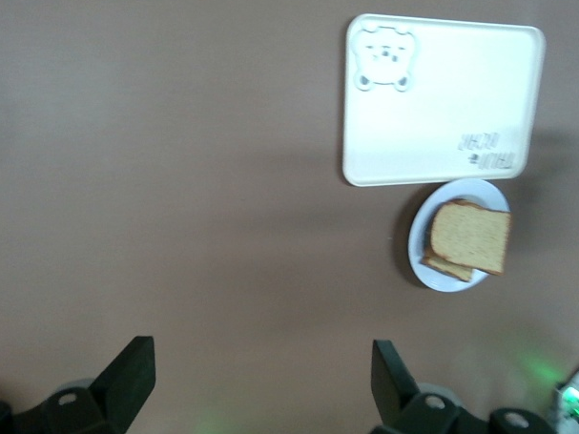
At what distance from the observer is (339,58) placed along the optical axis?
57.5cm

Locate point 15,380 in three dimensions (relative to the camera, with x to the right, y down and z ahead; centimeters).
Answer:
(-41.5, 24.7, 55.2)

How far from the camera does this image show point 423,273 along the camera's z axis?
2.231 feet

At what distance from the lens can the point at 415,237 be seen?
66.1 cm

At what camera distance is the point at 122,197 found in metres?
0.54

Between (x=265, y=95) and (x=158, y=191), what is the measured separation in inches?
8.44

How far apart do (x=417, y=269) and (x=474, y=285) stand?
181mm

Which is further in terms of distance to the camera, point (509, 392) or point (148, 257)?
point (509, 392)

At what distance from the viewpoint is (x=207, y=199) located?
0.57 metres

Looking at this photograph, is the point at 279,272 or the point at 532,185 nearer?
the point at 279,272

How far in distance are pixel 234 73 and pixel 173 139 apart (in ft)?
0.43

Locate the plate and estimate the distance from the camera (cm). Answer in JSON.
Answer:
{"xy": [418, 252], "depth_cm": 67.0}

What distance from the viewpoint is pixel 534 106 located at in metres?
0.70

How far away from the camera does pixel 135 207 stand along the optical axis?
54.3cm

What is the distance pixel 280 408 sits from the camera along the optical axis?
0.70 m

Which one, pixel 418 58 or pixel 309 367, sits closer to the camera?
pixel 418 58

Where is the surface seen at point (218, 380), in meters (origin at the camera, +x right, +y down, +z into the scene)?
(-0.125, 0.288, 0.649)

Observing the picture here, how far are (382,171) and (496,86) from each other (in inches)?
10.43
